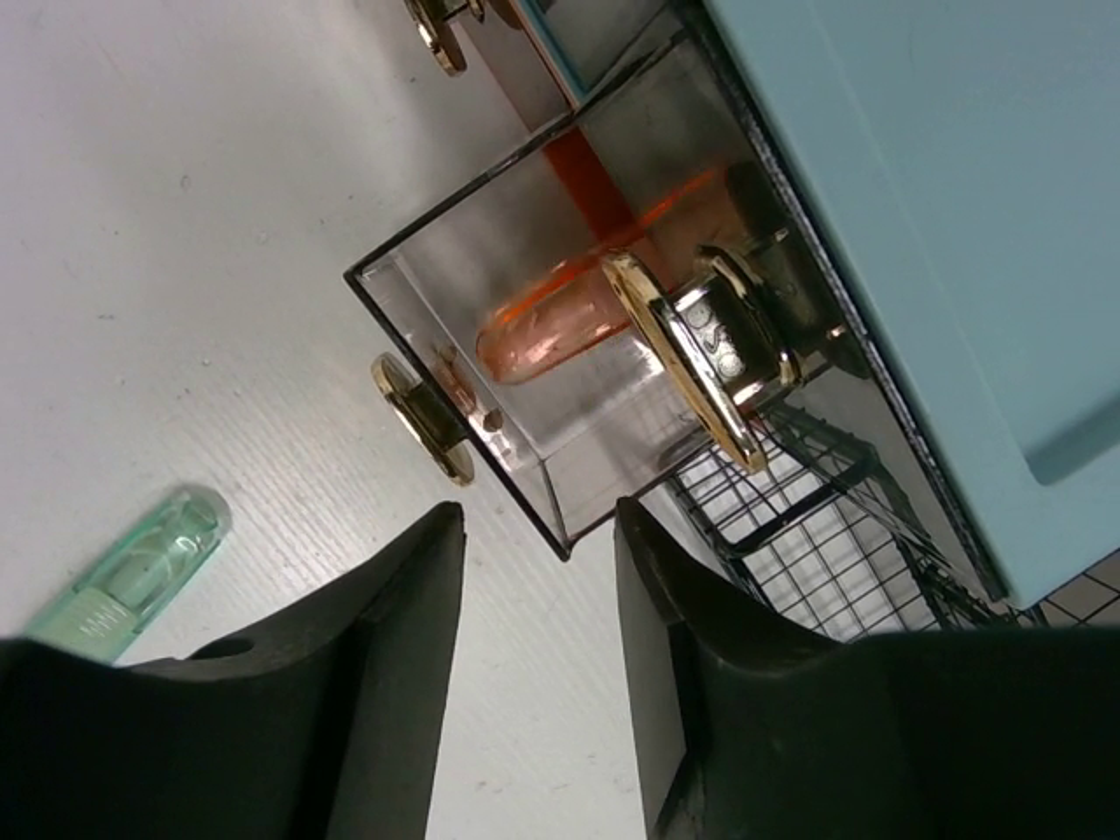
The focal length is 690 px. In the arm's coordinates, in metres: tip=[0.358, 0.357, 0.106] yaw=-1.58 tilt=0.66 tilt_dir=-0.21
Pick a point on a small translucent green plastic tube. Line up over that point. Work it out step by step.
Small translucent green plastic tube: at (98, 616)
Spot straight below the gripper: (536, 506)
Gap right in the image ~ -0.128 m
Gap up in the image ~ -0.049 m
Image right, in the arm's axes = (cos(yaw), sin(yaw)) = (cos(-1.58), sin(-1.58)) = (-0.009, -1.000)
Image up, in the arm's axes = (-sin(yaw), cos(yaw)) = (1.000, -0.009)
Move = gap right * image right + gap up * image up = -0.128 * (-0.009, -1.000) + (-0.049) * (1.000, -0.009) = (-0.048, 0.128) m
Target = tip + move = (0.358, 0.357) + (-0.048, 0.128) = (0.310, 0.485) m
Length of the move = sqrt((-0.048)**2 + 0.128**2) = 0.137 m
Lined up already (within 0.02 m)? 0.137 >= 0.02, so no
